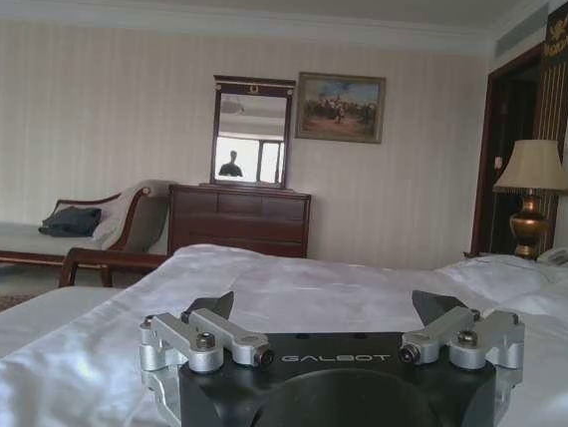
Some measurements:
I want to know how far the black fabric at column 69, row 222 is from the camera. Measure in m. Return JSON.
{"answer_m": 3.15}
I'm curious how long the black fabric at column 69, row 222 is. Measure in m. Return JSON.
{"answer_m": 0.45}
